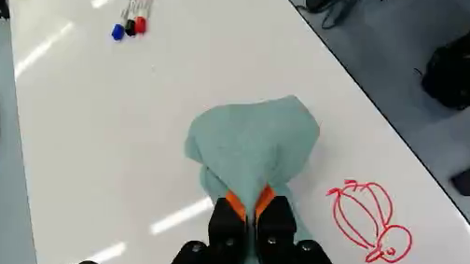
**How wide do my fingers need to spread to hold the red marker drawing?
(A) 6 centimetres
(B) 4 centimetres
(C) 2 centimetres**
A

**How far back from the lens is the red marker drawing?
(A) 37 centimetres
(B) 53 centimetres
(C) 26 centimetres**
C

